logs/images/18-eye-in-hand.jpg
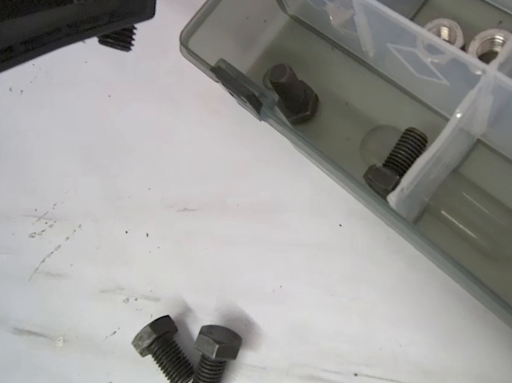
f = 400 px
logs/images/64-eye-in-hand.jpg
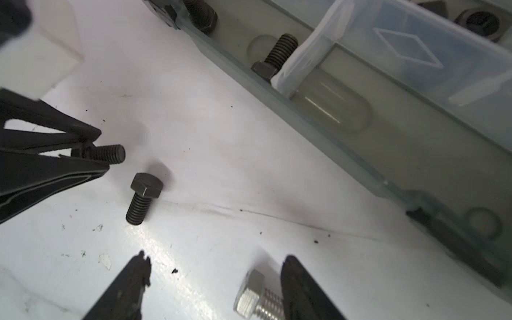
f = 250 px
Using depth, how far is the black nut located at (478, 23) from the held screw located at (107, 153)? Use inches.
9.8

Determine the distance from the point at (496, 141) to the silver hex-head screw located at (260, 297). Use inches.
6.0

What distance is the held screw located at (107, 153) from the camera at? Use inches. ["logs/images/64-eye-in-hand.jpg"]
6.8

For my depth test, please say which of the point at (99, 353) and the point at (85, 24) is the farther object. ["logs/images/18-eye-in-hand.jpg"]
point at (99, 353)

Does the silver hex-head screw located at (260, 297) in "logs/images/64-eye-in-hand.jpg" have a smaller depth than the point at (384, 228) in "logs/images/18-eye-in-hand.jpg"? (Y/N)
Y

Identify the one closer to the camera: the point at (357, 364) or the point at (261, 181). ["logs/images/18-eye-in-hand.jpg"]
point at (357, 364)

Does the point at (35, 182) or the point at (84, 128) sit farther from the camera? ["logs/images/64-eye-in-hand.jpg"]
point at (84, 128)

